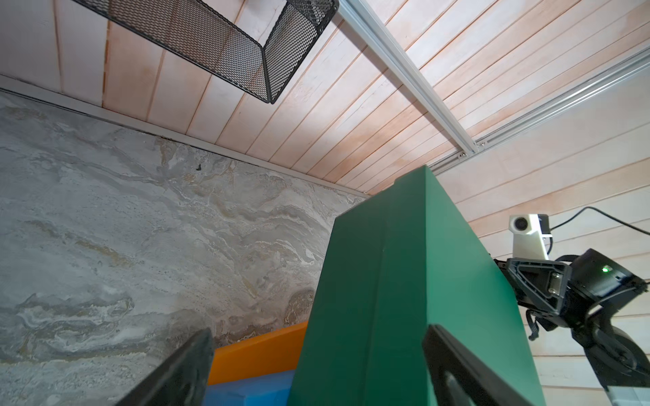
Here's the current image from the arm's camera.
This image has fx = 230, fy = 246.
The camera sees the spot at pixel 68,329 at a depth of 28.2 centimetres.
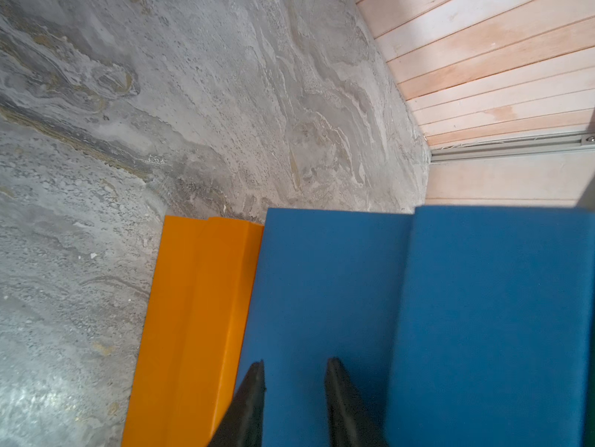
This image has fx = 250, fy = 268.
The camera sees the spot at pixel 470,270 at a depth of 6.6 centimetres.
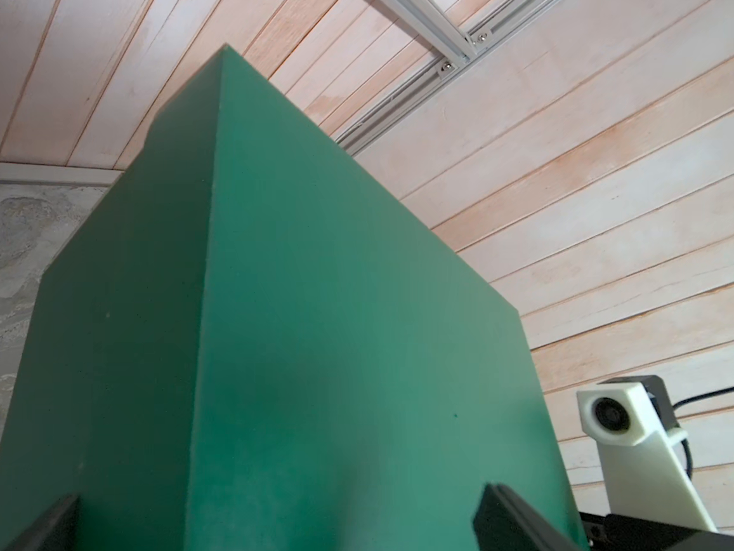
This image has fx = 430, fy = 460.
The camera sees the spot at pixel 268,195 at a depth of 10.5 centimetres.
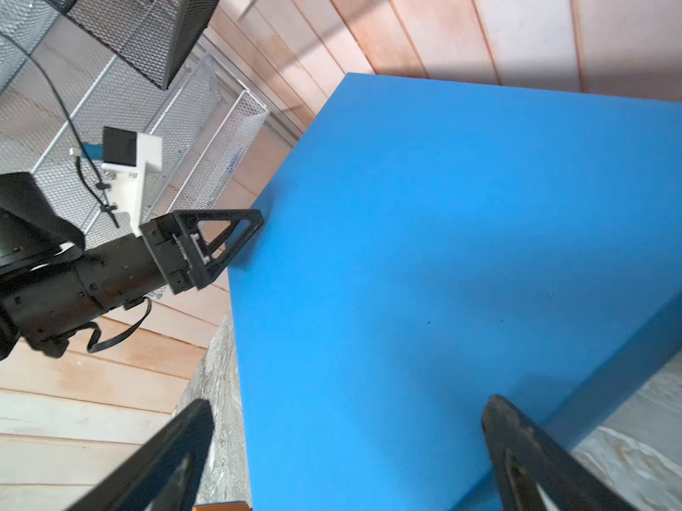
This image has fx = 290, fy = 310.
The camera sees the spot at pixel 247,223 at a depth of 28.4 centimetres.
